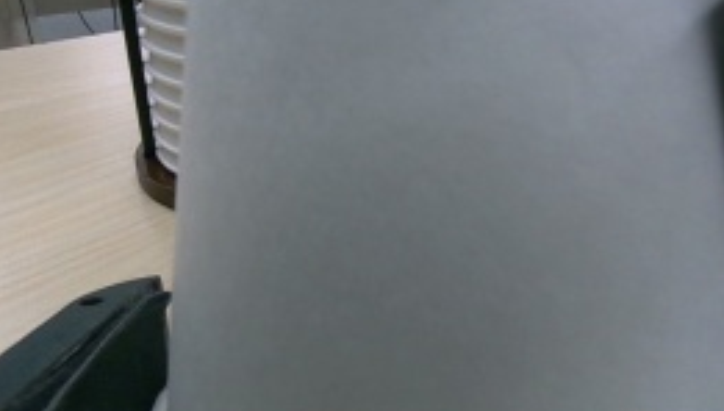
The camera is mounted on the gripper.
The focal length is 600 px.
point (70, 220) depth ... 29.4 centimetres
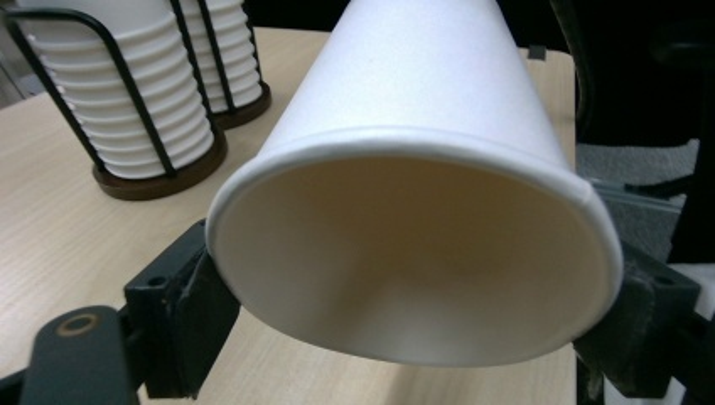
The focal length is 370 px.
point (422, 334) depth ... 8.8 centimetres
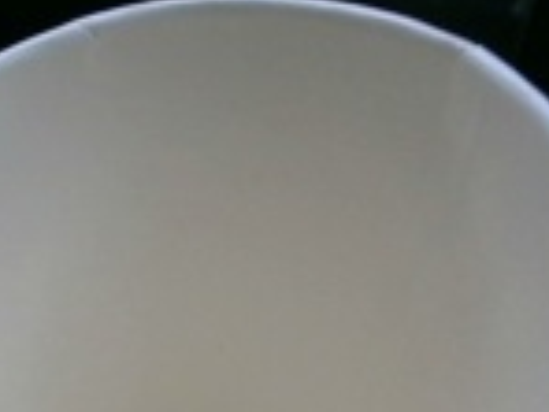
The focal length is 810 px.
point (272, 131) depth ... 10.2 centimetres
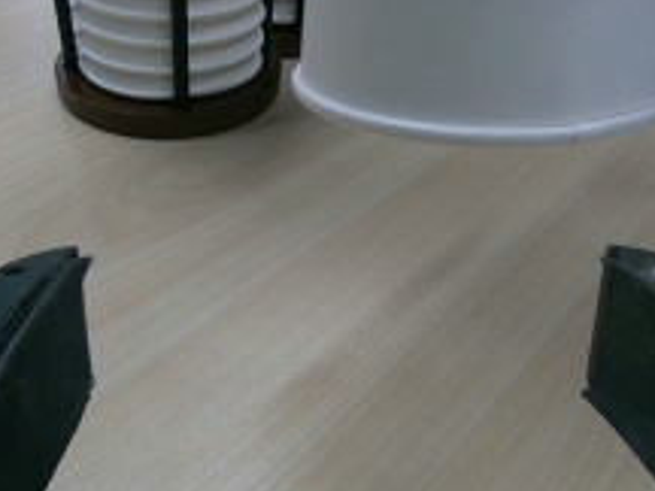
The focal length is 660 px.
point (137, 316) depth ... 20.2 centimetres
